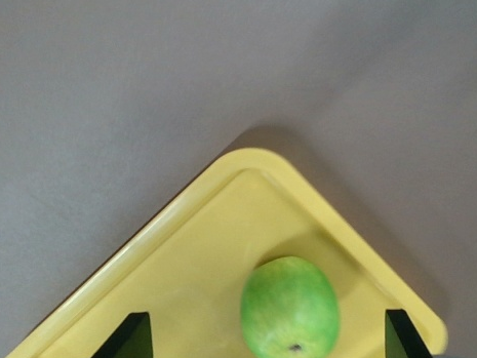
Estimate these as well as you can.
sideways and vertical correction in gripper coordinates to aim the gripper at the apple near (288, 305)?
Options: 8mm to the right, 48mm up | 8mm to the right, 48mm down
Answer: 8mm to the right, 48mm down
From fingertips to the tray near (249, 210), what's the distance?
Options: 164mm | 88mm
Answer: 164mm
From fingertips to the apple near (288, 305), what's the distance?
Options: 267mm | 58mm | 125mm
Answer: 125mm
